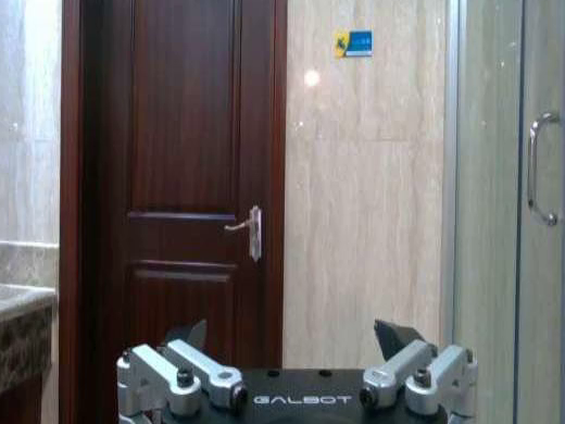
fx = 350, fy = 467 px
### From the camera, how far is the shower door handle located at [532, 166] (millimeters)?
709

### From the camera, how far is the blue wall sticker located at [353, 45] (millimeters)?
1195

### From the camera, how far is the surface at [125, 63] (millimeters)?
1374

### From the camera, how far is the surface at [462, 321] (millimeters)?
1047

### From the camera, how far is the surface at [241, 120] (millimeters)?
1323

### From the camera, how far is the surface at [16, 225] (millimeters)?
1307

